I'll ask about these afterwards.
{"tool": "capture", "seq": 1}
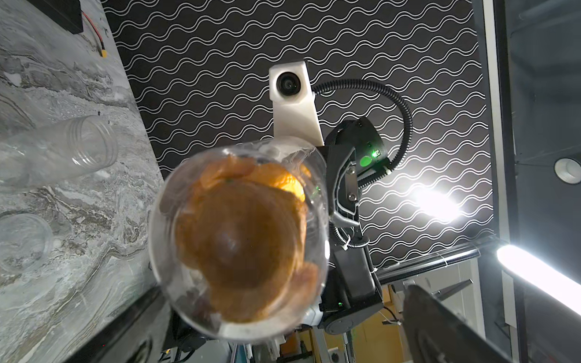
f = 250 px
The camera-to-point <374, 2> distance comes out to 61.7 cm.
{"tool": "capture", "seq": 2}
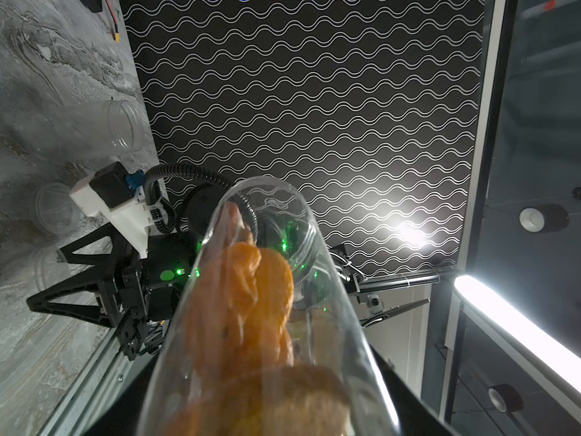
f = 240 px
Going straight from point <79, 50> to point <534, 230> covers 244.3 cm.
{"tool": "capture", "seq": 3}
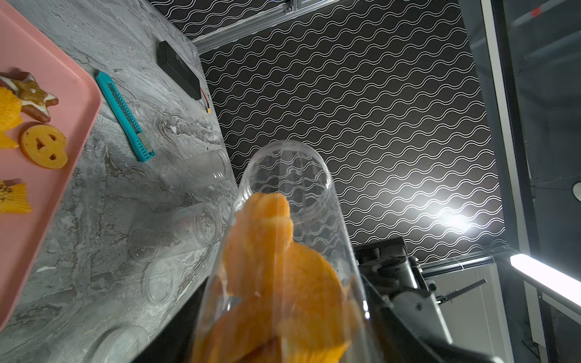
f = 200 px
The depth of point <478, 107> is 70.8 cm.
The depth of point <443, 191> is 74.4 cm.
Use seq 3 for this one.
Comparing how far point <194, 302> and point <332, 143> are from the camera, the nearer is point <194, 302>.
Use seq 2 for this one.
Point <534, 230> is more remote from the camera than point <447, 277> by 90.3 cm.
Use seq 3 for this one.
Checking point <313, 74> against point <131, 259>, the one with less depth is point <131, 259>.
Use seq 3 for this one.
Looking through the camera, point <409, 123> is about 73.8 cm away.
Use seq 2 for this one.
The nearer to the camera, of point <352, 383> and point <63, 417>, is point <352, 383>.
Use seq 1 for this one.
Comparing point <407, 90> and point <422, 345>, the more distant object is point <407, 90>.
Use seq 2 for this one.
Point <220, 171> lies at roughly 70.6 cm from the camera.
